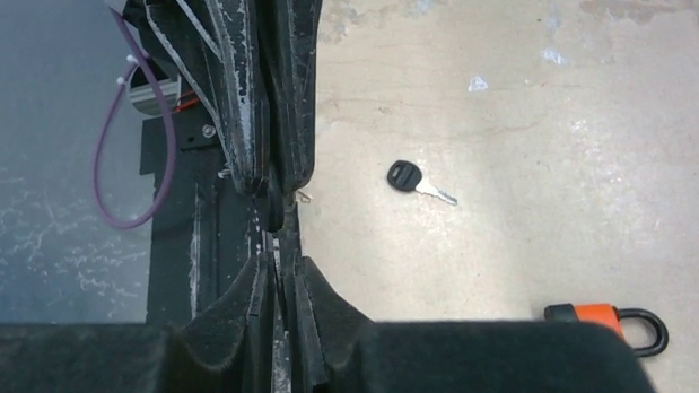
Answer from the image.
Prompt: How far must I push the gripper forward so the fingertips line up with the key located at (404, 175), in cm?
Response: The key located at (404, 175) is 20 centimetres ahead.

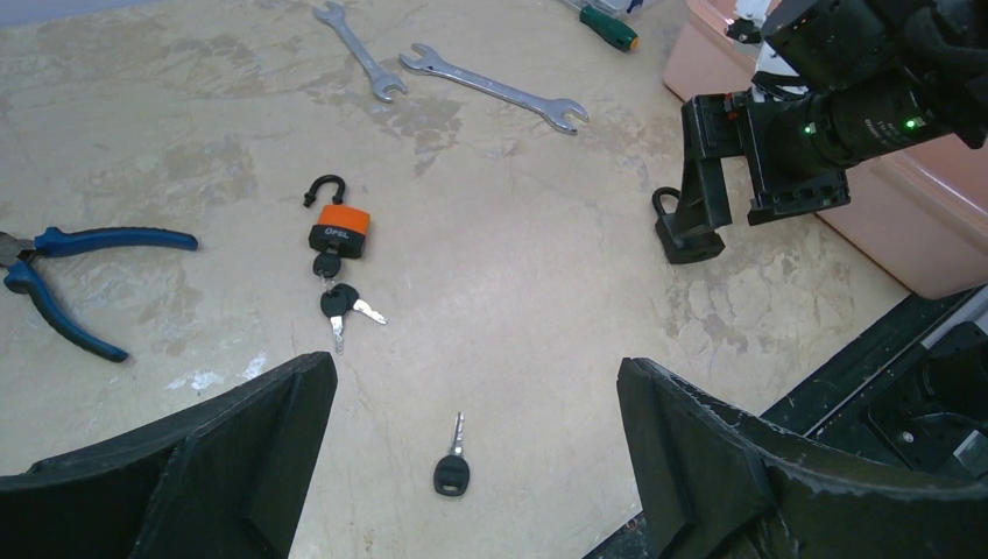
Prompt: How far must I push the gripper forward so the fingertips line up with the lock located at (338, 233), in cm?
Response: The lock located at (338, 233) is 24 centimetres ahead.

